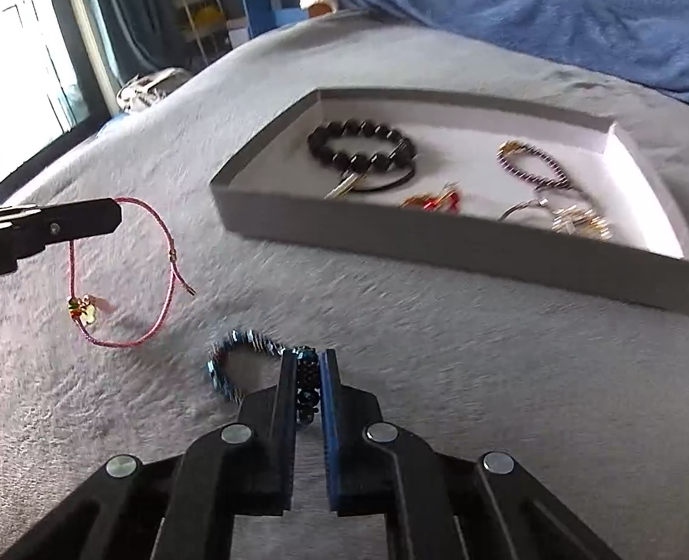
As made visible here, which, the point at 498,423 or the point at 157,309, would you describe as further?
the point at 157,309

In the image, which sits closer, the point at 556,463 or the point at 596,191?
the point at 556,463

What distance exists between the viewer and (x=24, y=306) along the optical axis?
19.5cm

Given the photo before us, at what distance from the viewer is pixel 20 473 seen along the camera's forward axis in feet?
0.366

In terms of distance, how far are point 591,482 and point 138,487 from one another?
155mm

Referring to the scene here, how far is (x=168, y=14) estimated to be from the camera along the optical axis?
1477 mm

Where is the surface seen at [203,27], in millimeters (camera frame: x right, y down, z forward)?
(-775, -1463, 1660)

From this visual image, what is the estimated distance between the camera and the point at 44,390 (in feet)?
0.487

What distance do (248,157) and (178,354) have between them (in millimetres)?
146

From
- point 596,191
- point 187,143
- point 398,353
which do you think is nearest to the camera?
point 398,353

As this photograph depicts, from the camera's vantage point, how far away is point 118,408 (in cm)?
14.5

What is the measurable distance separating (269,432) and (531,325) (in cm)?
13.7

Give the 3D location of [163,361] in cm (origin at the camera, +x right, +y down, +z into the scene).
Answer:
(-8.9, 4.1, 16.5)

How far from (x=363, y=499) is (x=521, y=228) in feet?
0.448

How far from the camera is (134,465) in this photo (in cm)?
6.2

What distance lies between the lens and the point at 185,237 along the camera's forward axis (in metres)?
0.235

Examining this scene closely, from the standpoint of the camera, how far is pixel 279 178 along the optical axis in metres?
0.270

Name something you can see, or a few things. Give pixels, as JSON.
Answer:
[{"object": "teal beaded bracelet", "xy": [244, 354]}, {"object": "chunky black bead bracelet", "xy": [361, 147]}, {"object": "thin pink braided cord bracelet", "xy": [140, 292]}]
